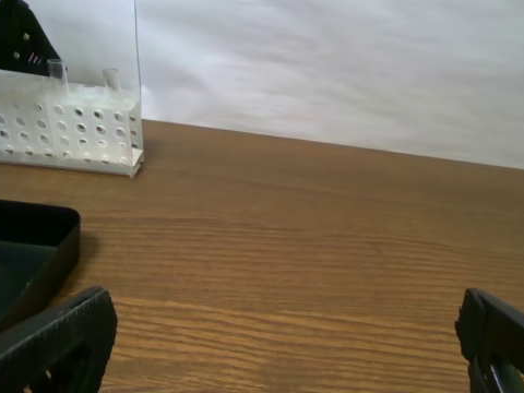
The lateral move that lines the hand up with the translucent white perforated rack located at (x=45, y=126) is 11.9 inches to the left.
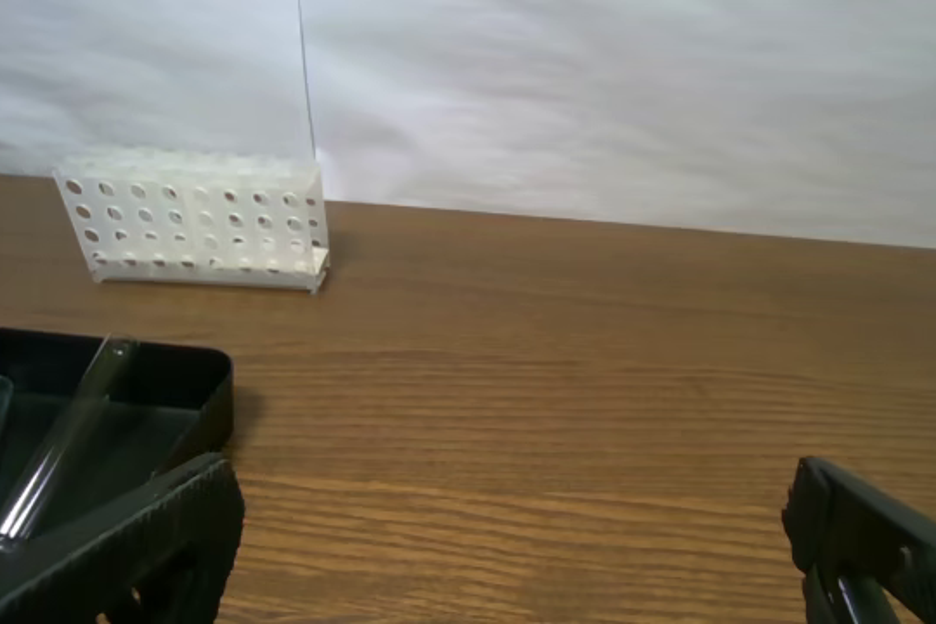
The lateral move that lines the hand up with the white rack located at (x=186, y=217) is 10.7 inches to the left.
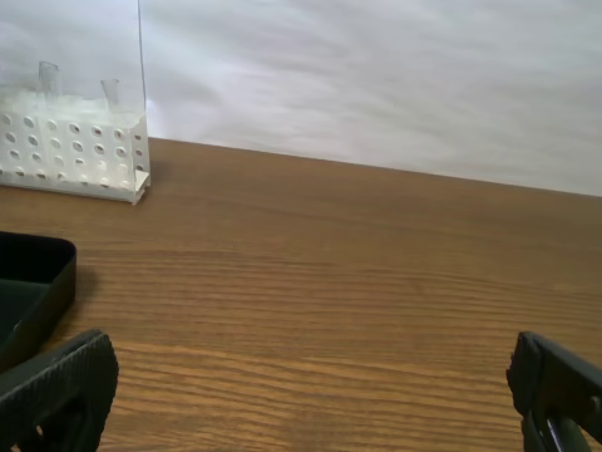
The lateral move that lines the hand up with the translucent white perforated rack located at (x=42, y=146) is 11.7 inches to the left.
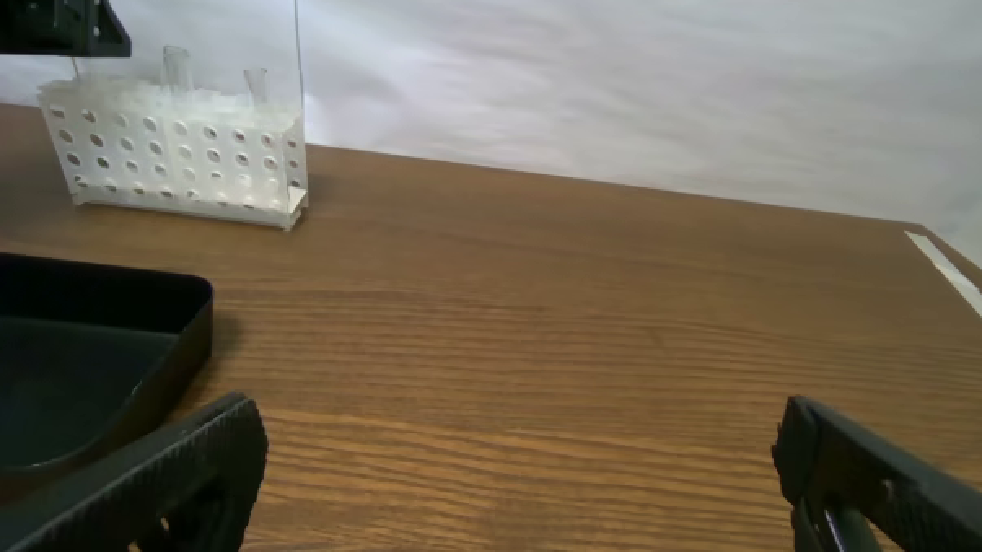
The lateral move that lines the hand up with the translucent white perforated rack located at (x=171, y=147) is 11.5 inches to the left.
